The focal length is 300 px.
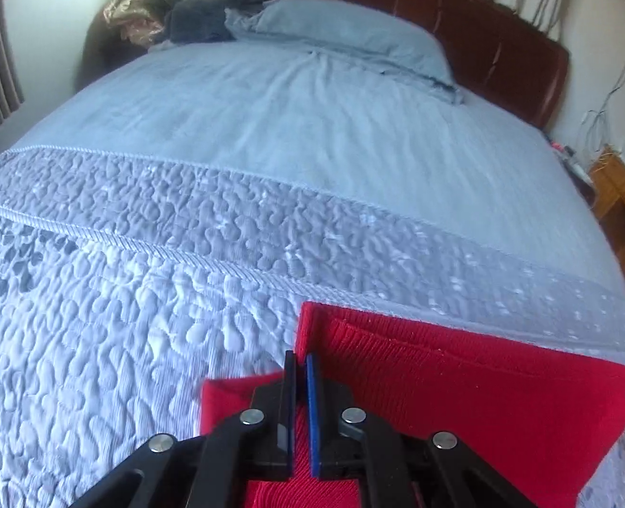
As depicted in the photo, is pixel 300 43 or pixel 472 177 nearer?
pixel 472 177

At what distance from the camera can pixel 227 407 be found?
0.593ft

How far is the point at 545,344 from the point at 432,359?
0.346 m

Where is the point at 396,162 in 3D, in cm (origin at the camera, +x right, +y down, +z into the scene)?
(15.1, -16.7, 49.9)

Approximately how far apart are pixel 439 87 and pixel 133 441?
1138 mm

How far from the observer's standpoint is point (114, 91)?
0.482 m

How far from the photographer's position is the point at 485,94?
1135mm

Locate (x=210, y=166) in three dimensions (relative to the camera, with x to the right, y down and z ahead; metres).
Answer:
(-0.138, -0.123, 0.377)

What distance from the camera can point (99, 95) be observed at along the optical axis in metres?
0.469

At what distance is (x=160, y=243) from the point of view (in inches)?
11.11

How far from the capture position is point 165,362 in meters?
0.210

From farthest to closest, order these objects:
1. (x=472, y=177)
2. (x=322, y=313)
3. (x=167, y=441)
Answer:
(x=472, y=177)
(x=322, y=313)
(x=167, y=441)

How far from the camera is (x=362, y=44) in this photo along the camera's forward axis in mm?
802

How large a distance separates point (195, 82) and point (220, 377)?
61.9cm

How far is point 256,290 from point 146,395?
14.3 cm

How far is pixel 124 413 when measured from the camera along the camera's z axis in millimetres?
173

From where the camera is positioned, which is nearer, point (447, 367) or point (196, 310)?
point (447, 367)

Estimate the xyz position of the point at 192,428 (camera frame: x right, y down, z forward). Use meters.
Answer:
(-0.094, 0.134, 0.185)

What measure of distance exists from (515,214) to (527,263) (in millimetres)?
140

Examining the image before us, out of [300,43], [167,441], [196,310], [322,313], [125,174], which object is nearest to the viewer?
[167,441]

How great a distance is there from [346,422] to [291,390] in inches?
1.04

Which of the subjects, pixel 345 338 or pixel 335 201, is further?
pixel 335 201

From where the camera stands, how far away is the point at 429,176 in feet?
1.632
